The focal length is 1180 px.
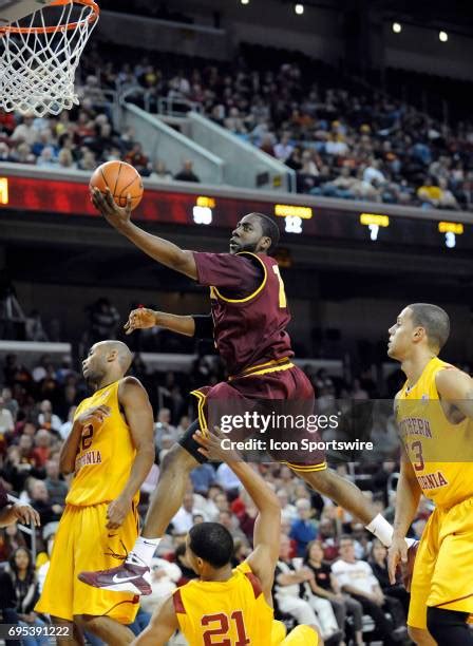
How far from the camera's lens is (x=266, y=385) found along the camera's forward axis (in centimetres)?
674

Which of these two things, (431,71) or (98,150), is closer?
(98,150)

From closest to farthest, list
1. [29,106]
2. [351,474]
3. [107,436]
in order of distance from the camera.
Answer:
[107,436] → [29,106] → [351,474]

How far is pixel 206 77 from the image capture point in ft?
79.2

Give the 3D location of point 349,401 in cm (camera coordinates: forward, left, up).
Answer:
(748, -72, -50)

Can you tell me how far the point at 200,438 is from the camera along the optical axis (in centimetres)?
619

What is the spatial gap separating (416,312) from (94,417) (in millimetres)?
1952

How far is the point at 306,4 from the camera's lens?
28.9 meters

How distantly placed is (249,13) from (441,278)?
8.73 m

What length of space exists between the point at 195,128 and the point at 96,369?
614 inches

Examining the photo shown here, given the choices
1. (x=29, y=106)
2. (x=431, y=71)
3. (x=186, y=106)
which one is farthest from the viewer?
(x=431, y=71)

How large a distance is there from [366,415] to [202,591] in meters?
2.31

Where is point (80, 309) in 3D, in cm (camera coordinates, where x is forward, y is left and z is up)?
(2247, 296, 25)

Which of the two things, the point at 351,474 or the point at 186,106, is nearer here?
the point at 351,474

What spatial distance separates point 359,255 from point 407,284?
3413mm

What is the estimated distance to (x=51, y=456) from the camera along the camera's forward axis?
13.0m

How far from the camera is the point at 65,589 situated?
260 inches

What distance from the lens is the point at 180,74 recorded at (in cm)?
2345

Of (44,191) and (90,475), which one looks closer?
(90,475)

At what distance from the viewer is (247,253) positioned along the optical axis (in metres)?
6.82

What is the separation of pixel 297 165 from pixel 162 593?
1156 centimetres

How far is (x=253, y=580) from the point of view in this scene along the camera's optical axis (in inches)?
213

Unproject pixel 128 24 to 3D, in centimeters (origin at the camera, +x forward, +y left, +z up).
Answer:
(2577, 236, 650)
